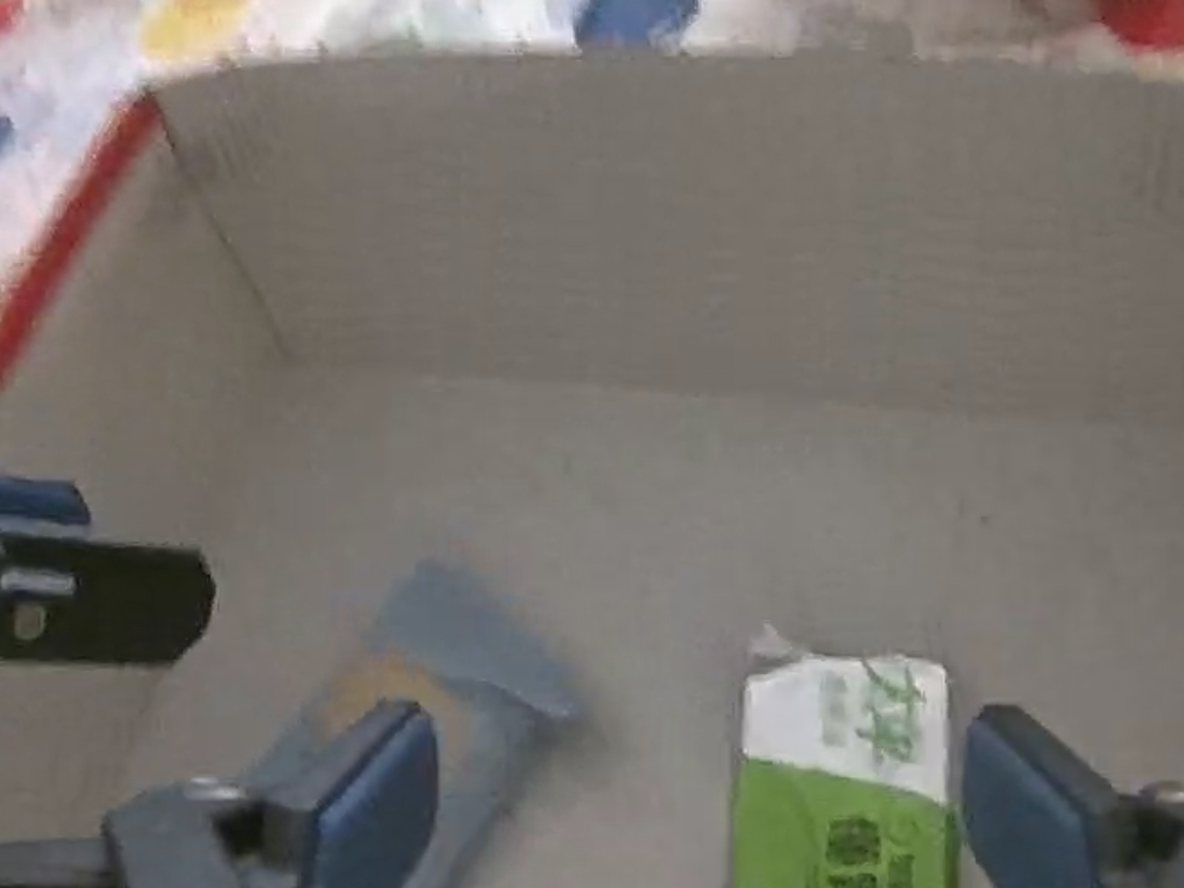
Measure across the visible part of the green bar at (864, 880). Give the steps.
True span ≈ 4.5 cm
Edge pixels: (729, 880), (958, 880)
Apparent span = 958 - 729 = 229 px
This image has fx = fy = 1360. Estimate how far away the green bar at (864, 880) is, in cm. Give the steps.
Depth = focal length · true span / apparent span = 1360 · 4.5 / 229 = 26.7 cm
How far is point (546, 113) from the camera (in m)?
0.291
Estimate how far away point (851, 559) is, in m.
0.318
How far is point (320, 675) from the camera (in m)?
0.319
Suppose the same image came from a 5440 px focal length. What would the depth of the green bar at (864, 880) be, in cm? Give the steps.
Depth = focal length · true span / apparent span = 5440 · 4.5 / 229 = 106.9 cm
